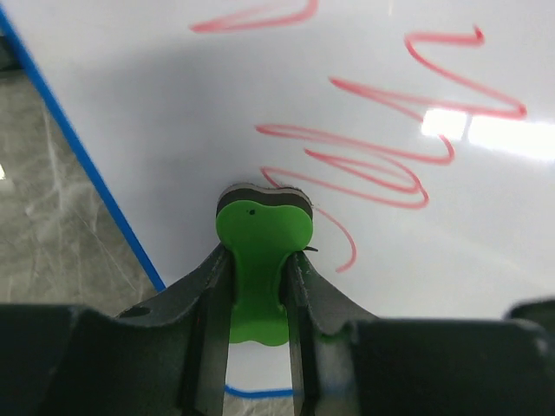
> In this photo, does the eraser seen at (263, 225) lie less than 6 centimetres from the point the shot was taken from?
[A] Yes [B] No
[B]
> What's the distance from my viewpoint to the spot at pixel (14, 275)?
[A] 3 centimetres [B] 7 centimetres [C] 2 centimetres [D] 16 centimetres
[D]
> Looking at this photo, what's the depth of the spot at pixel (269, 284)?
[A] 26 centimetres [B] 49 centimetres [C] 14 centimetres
[C]
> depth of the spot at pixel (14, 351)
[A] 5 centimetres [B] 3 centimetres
[B]
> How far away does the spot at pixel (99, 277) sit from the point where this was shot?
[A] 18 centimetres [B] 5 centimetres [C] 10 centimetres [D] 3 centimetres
[A]
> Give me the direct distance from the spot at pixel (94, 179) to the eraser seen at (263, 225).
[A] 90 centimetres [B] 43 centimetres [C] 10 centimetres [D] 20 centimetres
[C]
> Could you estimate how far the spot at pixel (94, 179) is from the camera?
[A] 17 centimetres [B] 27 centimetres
[A]
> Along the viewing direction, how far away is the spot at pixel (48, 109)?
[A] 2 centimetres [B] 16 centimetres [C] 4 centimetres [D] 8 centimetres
[B]
